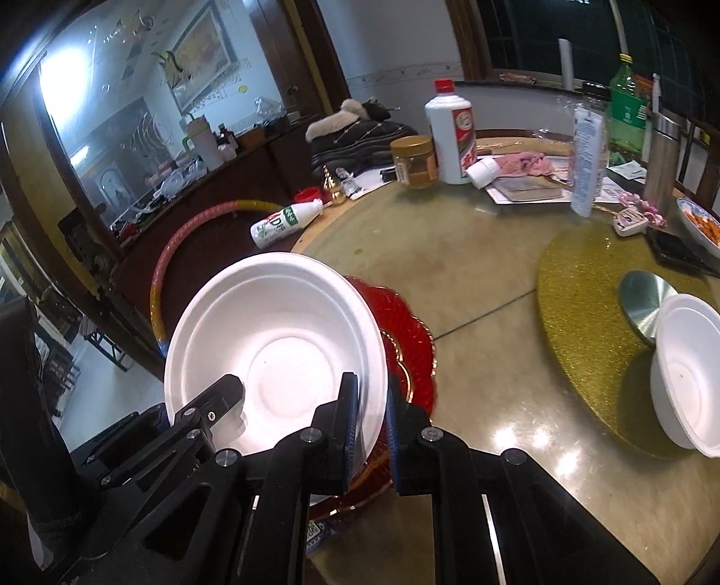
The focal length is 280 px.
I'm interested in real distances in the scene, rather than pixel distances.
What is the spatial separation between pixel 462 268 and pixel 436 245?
0.059 meters

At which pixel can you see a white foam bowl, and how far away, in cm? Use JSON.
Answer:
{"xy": [275, 333], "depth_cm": 17.0}

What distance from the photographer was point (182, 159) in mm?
894

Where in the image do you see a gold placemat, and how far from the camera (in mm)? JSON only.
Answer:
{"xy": [585, 314], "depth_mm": 214}

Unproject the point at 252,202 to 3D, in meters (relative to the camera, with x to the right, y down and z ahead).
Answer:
(-0.483, -0.449, 1.037)

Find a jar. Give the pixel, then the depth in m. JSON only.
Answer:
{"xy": [414, 162], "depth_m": 0.396}

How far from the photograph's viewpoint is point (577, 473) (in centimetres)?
14.7

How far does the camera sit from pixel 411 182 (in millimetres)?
425

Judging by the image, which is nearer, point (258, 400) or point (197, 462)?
point (197, 462)

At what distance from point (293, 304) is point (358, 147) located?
52.0 centimetres

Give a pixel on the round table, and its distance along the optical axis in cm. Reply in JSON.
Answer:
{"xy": [449, 270], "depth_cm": 32.8}

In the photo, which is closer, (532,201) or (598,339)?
(598,339)

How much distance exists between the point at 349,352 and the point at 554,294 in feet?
0.750

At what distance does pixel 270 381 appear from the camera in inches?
6.45

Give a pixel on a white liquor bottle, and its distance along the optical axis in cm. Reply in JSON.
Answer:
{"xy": [452, 130], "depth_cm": 34.9}

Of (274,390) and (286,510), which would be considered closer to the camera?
(286,510)

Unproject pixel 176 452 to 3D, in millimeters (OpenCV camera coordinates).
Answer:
(-71, 53, 75)

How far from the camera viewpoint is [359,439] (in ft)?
0.344

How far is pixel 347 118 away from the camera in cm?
50.7

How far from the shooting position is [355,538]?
16.5cm

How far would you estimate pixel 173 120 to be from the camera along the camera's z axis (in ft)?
2.537

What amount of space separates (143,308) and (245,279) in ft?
3.405
